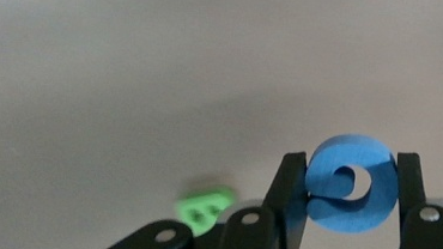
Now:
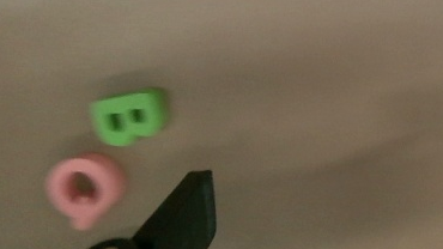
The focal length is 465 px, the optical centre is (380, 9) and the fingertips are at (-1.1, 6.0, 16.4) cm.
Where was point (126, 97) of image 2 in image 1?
[204, 197]
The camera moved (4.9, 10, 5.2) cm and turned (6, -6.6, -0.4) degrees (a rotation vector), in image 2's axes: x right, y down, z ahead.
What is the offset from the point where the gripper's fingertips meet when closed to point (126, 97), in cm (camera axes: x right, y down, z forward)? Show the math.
Match in image 1: (204, 197)
Lens distortion: small
Corrected for the turn = (204, 197) rotated by (-6, 6.6, 0.4) degrees = (255, 247)
Shift in y = 247 - 97 = 150 px
Pixels from centre = 247 - 9 = 238 px
Depth = (focal length * move down - pixels from centre * move ahead) / shift = (465 * 10 - 238 * 5.2) / 150 = (4650 - 1237.6) / 150 = 3412.4 / 150 = 22.7 cm
Right of the camera: about -12.6 cm
Down from the camera: about 4.4 cm
Offset = (right, down, depth) - fingertips = (-12.6, 4.4, 22.7) - (-1.1, 6.0, 16.4) = (-11.5, -1.6, 6.3) cm
Would the fingertips close on that exact spot? no
